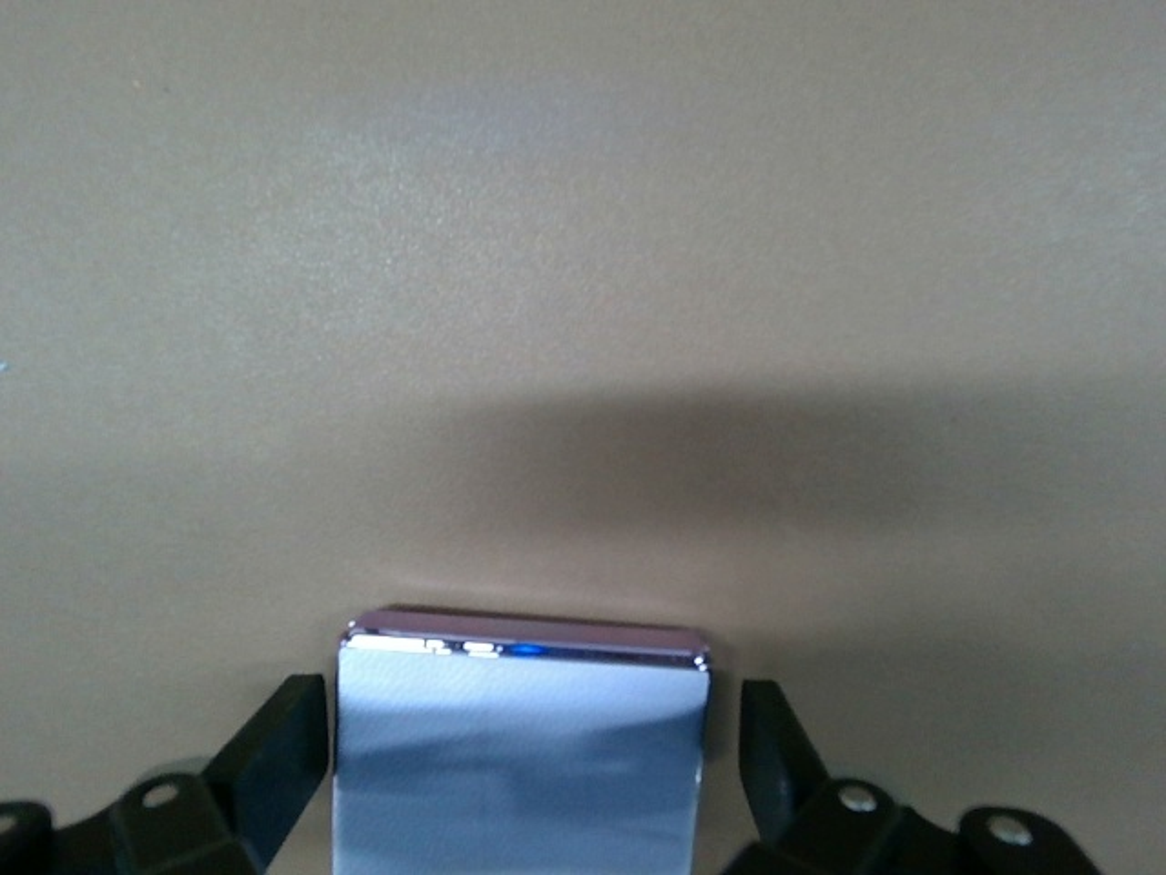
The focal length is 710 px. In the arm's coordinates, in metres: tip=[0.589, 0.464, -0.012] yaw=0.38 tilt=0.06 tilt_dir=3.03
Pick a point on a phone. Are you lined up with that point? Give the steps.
Phone: at (512, 746)
Spot straight below the gripper: (541, 697)
Error right in the image ≈ -0.003 m
Error up in the image ≈ 0.002 m
Image right, in the arm's axes = (cos(yaw), sin(yaw)) = (cos(0.38), sin(0.38)) = (0.929, 0.371)
Image up, in the arm's axes = (-sin(yaw), cos(yaw)) = (-0.371, 0.929)
Move = error right * image right + error up * image up = -0.003 * (0.929, 0.371) + 0.002 * (-0.371, 0.929) = (-0.004, 0.001) m
New position = tip + move = (0.589, 0.464) + (-0.004, 0.001) = (0.585, 0.465) m
Distance to move = sqrt((-0.004)^2 + 0.001^2) = 0.004 m
Lined up (within 0.02 m)? 0.004 < 0.02, so yes
